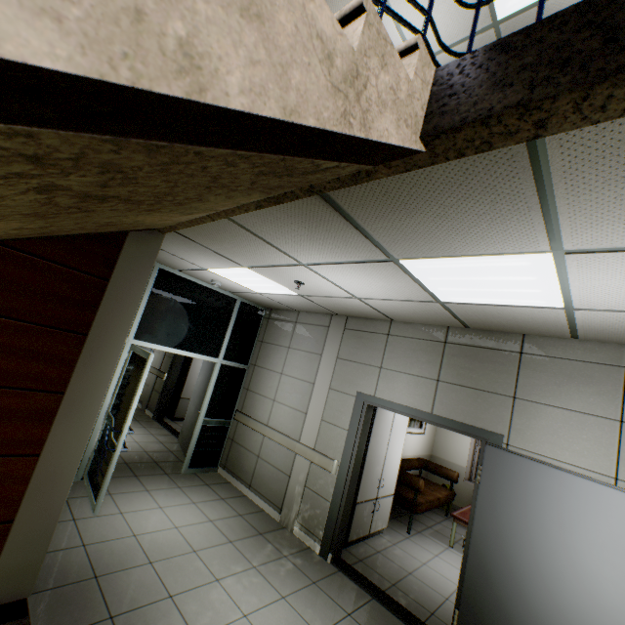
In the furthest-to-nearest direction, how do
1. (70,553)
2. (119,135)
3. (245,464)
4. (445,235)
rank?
(245,464) → (70,553) → (445,235) → (119,135)

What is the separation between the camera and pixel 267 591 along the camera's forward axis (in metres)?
3.26

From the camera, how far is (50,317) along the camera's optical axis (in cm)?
250

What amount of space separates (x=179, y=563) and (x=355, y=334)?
350cm

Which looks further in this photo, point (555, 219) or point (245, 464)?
point (245, 464)

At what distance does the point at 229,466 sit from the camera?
5.83 metres

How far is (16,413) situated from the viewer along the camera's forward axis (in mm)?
2398

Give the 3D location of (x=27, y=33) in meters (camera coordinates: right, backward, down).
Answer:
(-0.35, -0.38, -0.34)

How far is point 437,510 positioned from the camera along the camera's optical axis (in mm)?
7137

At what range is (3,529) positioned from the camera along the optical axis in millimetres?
2395

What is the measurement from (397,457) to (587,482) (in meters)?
3.16

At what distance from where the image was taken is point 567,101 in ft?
2.80

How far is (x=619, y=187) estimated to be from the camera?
1195mm

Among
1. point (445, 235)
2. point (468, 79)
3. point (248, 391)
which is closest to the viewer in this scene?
point (468, 79)

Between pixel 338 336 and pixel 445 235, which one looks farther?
pixel 338 336

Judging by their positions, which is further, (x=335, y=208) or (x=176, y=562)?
(x=176, y=562)

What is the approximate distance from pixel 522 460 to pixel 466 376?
991 mm

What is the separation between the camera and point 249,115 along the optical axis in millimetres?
623

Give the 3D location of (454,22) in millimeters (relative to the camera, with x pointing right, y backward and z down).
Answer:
(1735, -3816, -3536)

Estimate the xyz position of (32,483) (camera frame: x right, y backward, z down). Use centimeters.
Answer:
(-222, -248, 136)

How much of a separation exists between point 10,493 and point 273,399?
359 cm

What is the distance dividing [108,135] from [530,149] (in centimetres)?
134

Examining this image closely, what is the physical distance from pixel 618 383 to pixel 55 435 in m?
4.92
